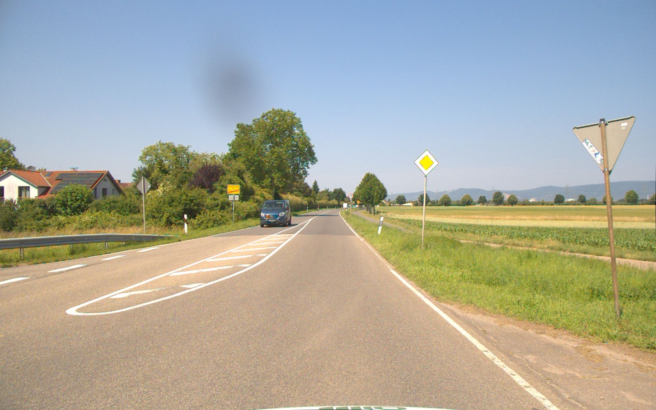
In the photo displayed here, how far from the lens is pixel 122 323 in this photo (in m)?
7.13

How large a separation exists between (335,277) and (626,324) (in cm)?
612

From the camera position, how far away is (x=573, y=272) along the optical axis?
13.6m

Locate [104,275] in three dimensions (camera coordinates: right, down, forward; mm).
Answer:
(-5373, 1644, 12925)

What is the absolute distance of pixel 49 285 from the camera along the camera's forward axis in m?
11.5

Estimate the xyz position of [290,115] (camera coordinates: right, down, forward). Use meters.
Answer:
(-6.03, -11.59, 78.04)

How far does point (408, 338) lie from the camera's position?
6.43 meters

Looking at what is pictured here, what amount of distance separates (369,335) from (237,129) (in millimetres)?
75757

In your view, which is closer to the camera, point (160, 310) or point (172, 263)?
point (160, 310)

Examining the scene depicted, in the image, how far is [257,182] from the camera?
7730 cm

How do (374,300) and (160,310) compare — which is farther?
(374,300)

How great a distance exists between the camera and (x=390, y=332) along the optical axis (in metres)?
6.78

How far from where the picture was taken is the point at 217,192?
2062 inches

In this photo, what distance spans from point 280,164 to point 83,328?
70558 mm

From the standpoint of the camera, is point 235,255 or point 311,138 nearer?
point 235,255

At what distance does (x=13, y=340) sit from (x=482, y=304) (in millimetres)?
6313

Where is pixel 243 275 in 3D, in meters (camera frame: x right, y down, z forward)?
(-1.96, 1.52, 11.96)

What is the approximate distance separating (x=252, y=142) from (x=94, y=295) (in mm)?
70062

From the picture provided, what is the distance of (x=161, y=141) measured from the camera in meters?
61.8

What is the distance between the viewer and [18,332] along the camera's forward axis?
6846 millimetres

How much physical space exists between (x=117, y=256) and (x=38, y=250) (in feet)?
8.18

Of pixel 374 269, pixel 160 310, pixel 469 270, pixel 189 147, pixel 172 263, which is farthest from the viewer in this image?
pixel 189 147

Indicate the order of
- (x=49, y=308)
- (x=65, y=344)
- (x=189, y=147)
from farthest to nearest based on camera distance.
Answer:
(x=189, y=147) > (x=49, y=308) > (x=65, y=344)
